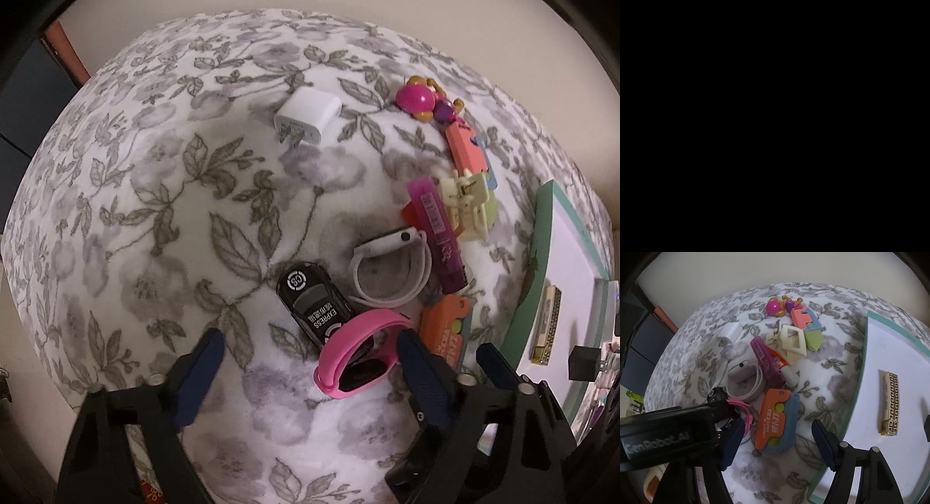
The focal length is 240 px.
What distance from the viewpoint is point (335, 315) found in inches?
5.16

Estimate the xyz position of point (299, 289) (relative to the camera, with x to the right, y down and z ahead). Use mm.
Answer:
(-6, 14, 142)

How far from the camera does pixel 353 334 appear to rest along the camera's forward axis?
0.388 feet

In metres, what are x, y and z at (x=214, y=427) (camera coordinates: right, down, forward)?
(-0.072, 0.123, 0.141)

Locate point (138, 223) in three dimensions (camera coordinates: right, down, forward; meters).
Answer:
(-0.148, -0.038, 0.166)

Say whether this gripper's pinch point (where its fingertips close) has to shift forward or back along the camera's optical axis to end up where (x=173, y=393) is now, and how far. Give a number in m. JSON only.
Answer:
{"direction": "back", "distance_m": 0.067}

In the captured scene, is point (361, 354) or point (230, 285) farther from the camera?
point (230, 285)

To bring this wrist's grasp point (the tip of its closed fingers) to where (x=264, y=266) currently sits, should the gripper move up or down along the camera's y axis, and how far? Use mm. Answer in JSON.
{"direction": "up", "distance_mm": 35}

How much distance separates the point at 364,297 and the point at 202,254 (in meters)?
0.118

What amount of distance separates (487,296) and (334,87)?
24.6 centimetres

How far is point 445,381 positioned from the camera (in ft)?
0.235

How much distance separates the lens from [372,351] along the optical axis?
152 millimetres

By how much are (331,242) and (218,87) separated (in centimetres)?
21.5

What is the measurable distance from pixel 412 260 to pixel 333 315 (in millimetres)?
69

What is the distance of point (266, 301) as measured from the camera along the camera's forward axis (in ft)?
0.518

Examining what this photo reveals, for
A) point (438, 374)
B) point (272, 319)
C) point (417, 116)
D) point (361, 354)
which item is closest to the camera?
point (438, 374)

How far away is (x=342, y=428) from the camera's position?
0.143 meters

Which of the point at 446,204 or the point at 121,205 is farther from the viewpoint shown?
the point at 121,205

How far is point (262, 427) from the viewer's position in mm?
143

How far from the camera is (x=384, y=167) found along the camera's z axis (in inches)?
6.94

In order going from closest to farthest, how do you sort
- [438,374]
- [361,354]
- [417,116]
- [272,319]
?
[438,374] → [361,354] → [272,319] → [417,116]

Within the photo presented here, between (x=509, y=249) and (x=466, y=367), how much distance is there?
11.7cm

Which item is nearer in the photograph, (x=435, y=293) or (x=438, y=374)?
(x=438, y=374)

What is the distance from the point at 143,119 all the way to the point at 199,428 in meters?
0.322

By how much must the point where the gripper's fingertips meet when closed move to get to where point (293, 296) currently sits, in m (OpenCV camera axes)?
(-0.009, -0.017, 0.011)

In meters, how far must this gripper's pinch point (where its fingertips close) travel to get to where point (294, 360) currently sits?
0.037

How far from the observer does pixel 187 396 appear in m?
0.070
